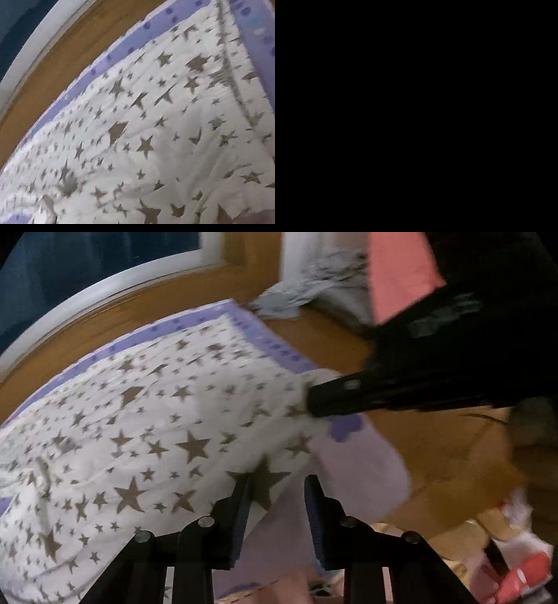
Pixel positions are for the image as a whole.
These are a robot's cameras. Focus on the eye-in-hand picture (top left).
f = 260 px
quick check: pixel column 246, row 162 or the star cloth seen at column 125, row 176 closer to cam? Pixel column 246, row 162, I think.
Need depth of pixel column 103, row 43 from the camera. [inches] About 16.7 inches.
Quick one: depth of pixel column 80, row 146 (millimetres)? 326 millimetres or so.
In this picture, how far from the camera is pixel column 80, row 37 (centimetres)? Estimated at 44.3 centimetres.
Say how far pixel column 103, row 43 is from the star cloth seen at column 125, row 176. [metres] Roughly 0.261 metres in a straight line.
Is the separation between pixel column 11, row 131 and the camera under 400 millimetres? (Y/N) N
